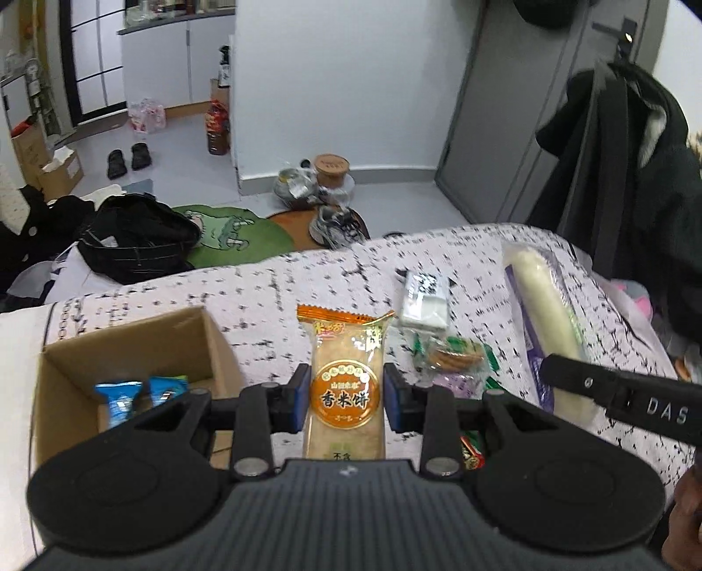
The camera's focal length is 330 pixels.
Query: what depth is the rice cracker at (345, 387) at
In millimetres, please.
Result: Approximately 137 millimetres.
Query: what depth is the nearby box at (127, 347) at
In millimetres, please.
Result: Approximately 208 millimetres.
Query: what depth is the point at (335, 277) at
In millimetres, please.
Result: Approximately 373 millimetres.
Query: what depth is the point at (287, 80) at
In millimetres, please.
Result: Approximately 1005 millimetres.
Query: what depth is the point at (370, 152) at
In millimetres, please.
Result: Approximately 1340 millimetres.
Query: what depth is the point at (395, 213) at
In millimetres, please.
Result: Approximately 1318 millimetres.
